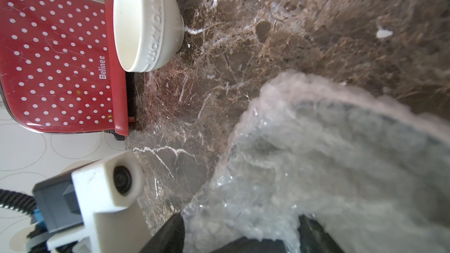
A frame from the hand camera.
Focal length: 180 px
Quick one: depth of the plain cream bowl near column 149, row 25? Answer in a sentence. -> Measured from the camera, the plain cream bowl near column 149, row 25 is 17.8 cm away.
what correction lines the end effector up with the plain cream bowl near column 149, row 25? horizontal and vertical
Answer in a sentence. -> For the TCP to aim directly at the plain cream bowl near column 149, row 25, the required in-plane correction is 9.6 cm to the left and 9.1 cm up.
